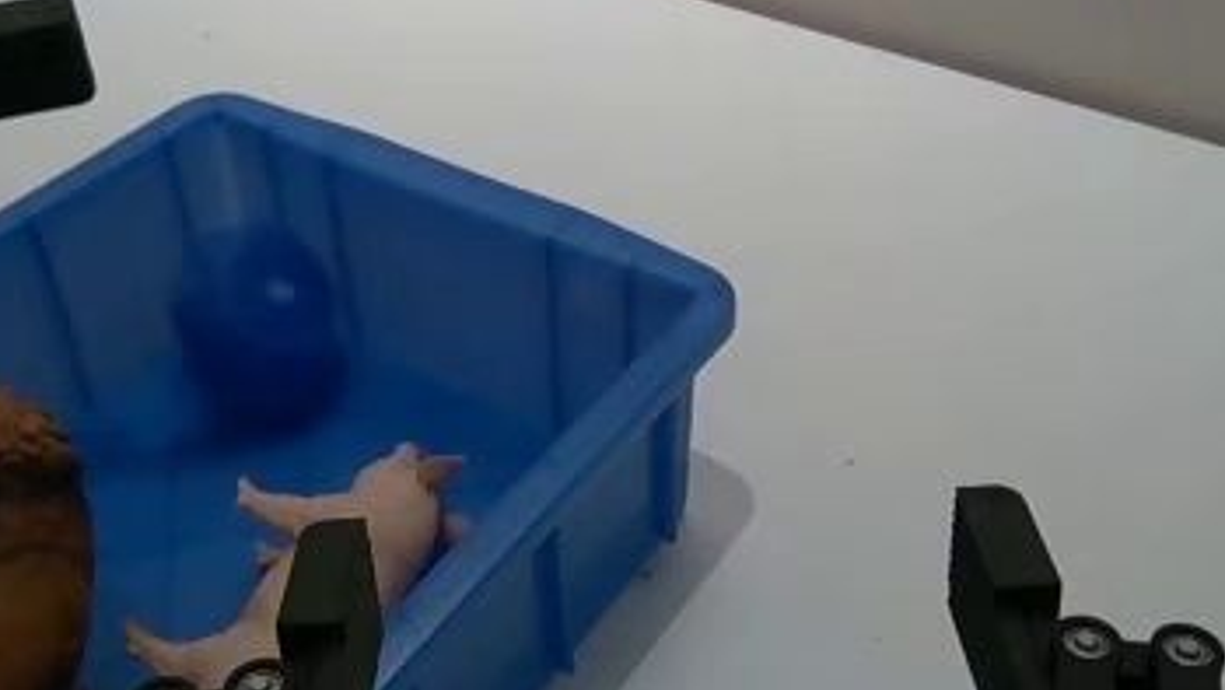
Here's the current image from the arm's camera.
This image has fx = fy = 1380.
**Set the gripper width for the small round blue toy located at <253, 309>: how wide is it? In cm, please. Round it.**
4

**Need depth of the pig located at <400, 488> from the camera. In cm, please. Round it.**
33

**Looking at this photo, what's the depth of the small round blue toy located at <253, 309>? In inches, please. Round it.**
15

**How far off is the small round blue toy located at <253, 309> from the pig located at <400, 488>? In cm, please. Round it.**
7

